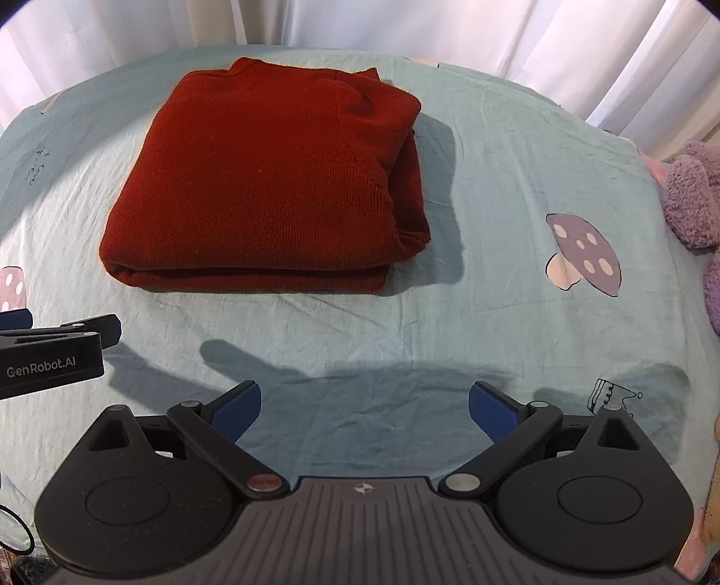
(1) So how far away from us is the surface at 565,84 in this picture?
A: 268 mm
B: 379 mm
Solution: B
(2) Relative to the camera, is the surface at 572,155 nearer than the surface at 391,232?
A: Yes
B: No
Solution: B
(3) How far is the surface at 342,388 from me, looking through this camera?
A: 209 mm
B: 368 mm
Solution: A
(4) which one closer to camera, the surface at 500,482 or the surface at 113,115?
A: the surface at 500,482
B: the surface at 113,115
Solution: A
(5) Does the surface at 275,308 sit beyond the 290 mm mark from the camera?
A: Yes
B: No
Solution: B
